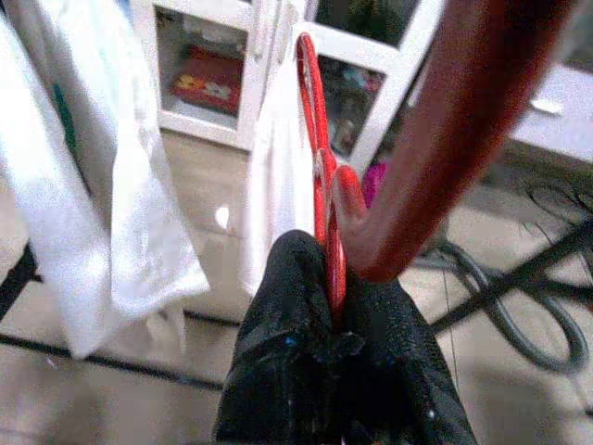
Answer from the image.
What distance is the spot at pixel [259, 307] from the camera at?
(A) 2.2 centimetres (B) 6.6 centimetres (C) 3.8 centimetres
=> (B)
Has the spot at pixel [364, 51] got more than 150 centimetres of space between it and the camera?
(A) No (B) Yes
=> (A)
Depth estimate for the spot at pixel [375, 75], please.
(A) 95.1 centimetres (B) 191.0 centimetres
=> (A)
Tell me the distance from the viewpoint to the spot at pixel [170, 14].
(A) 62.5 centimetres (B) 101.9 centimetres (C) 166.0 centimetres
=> (B)
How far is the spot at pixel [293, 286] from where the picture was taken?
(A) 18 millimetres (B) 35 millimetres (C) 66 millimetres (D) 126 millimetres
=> (C)
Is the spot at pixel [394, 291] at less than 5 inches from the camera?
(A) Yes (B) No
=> (A)
